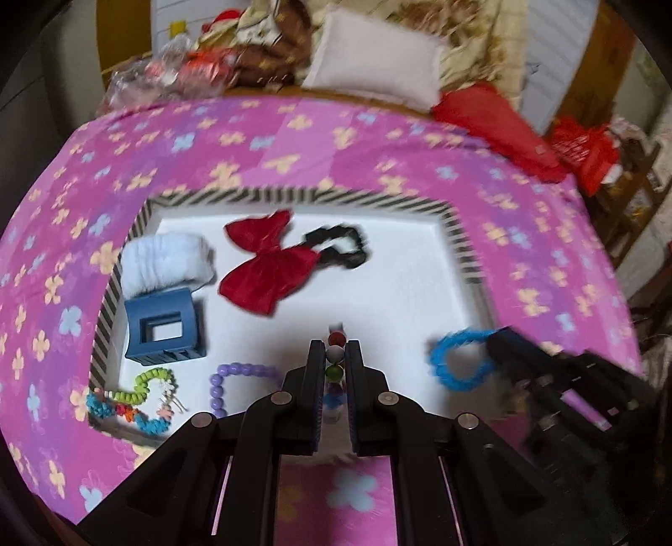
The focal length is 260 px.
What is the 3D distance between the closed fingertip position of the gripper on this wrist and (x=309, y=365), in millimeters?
31

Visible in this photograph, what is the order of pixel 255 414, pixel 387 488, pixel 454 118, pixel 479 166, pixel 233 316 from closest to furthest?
pixel 255 414 → pixel 387 488 → pixel 233 316 → pixel 479 166 → pixel 454 118

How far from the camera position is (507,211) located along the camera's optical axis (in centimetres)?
34.9

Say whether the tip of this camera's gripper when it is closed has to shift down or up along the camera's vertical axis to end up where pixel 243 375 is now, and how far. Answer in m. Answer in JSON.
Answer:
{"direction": "down", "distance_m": 0.035}

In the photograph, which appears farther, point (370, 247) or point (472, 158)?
point (472, 158)

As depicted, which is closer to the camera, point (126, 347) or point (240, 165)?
point (126, 347)

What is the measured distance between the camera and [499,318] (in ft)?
0.784

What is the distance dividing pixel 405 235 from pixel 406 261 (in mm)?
35

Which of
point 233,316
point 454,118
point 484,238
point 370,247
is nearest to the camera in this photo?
point 233,316

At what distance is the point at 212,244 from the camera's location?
23.1cm

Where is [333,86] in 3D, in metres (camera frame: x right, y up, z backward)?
(-0.009, 0.552, -0.577)

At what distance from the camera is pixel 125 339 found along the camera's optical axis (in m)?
0.168

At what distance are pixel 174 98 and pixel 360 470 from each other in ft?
2.745

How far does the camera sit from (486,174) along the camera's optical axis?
1.326ft

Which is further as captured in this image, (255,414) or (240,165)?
(240,165)

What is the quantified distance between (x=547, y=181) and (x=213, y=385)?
77.4 centimetres

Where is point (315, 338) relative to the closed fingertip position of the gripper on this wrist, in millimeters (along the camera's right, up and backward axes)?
(-16, -10, -72)

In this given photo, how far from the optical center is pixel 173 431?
143mm

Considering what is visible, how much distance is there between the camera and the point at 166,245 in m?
0.177

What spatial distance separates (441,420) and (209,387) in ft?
0.545

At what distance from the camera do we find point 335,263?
24.0 centimetres

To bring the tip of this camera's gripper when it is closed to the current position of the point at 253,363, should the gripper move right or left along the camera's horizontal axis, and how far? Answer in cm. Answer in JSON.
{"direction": "left", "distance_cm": 6.4}

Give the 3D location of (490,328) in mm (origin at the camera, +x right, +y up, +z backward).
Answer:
(136, -41, -197)

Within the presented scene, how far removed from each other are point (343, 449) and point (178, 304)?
0.163m

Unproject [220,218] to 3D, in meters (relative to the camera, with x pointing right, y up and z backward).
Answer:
(-0.122, 0.067, -0.247)

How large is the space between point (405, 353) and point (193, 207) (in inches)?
9.79

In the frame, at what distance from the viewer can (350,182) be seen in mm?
309
